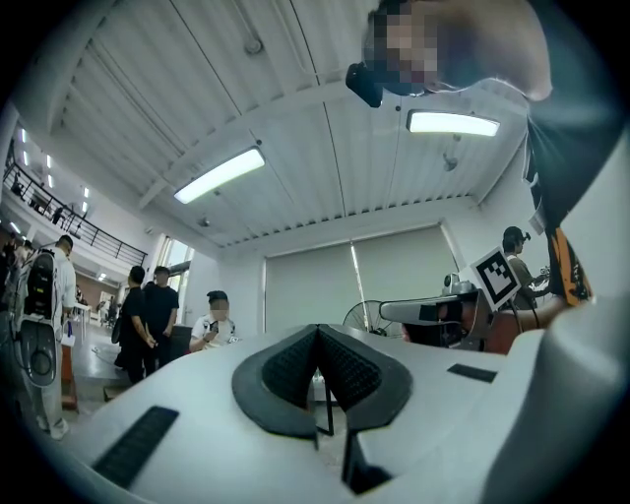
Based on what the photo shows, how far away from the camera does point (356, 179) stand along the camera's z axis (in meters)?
1.822

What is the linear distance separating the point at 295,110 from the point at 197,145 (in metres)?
1.042

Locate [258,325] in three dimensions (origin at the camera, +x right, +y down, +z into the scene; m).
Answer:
(-0.953, 1.310, 2.280)

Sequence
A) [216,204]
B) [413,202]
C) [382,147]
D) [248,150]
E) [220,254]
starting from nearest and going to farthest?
[248,150], [382,147], [216,204], [413,202], [220,254]

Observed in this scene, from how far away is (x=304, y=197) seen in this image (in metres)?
2.057

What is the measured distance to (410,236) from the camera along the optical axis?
240.9cm

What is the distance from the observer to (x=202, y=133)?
3.309 ft

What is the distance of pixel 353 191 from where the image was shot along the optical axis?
2.020m

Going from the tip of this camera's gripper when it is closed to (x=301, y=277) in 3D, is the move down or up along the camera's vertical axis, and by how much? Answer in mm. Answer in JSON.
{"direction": "down", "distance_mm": 463}

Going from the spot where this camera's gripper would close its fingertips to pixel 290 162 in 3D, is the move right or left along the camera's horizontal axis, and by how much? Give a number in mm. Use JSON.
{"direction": "left", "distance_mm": 272}

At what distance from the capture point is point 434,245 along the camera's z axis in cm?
222.2

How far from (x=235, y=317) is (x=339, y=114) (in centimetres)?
328.3

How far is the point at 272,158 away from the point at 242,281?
2.247 metres

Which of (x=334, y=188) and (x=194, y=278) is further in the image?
(x=194, y=278)

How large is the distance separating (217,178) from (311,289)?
6.888 ft

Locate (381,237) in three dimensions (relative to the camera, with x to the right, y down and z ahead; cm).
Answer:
(121.5, -19.7, 255.9)

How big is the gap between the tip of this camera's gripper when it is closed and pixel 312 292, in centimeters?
247.4

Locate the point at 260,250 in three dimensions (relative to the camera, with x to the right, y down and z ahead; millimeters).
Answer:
(-1076, 39, 2862)

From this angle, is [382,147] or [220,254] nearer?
[382,147]

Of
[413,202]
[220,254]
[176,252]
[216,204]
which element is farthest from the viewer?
[176,252]

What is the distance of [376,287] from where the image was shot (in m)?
2.237

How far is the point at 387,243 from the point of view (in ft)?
8.152

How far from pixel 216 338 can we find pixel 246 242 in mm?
2168

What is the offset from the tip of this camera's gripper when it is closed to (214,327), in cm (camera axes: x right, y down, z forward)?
(-83.4, 59.7, 89.5)

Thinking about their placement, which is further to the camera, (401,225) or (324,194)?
(401,225)

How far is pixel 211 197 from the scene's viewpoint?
1.777 m

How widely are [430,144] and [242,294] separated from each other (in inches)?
145.51
